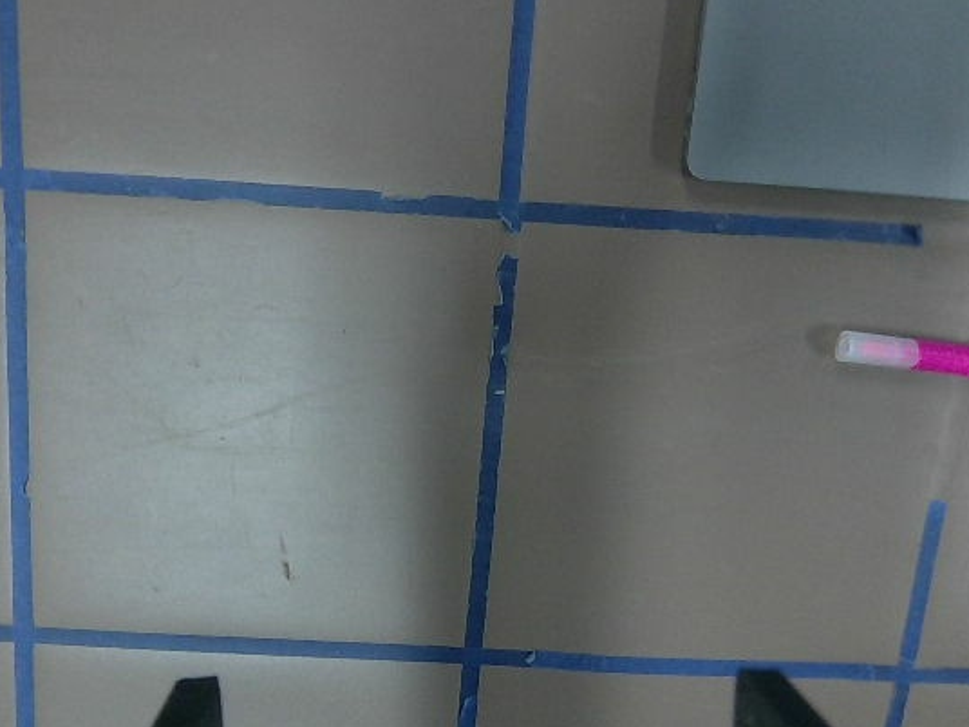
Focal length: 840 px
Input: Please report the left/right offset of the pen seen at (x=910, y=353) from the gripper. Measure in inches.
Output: Right: 9.3 inches.
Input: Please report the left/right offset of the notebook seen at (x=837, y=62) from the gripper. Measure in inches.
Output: Right: 7.4 inches.
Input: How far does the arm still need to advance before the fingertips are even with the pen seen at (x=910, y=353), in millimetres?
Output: 265 millimetres.
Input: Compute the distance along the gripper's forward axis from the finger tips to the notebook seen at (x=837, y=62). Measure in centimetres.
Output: 25.6 centimetres.
